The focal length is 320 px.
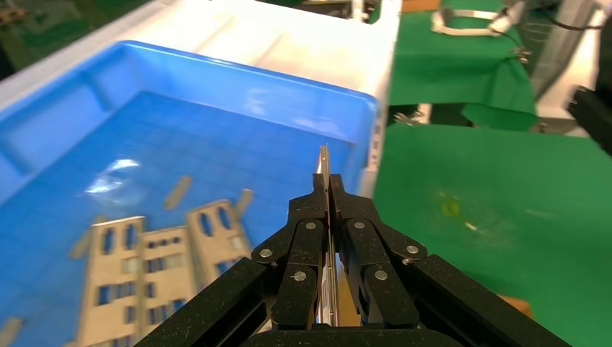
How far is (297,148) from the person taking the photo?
1.311ft

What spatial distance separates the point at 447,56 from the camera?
114.6 cm

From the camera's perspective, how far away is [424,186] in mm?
697

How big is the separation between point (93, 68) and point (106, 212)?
188mm

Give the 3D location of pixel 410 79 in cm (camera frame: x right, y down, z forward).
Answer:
(40.9, -38.8, 123.7)

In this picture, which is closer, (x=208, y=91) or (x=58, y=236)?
(x=58, y=236)

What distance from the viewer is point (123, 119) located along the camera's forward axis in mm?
411

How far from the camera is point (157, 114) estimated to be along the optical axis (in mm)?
425

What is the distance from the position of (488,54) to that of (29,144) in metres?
1.283

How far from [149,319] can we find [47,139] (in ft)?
0.793

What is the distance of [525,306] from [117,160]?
1.940ft

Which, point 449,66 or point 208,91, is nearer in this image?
point 208,91

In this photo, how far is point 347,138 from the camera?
412 mm

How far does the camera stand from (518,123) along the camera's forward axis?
1.157 metres

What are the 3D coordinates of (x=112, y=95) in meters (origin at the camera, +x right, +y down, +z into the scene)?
(-0.256, -0.109, 0.412)

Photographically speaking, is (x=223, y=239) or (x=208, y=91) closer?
(x=223, y=239)

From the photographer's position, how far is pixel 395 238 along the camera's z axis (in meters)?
0.110
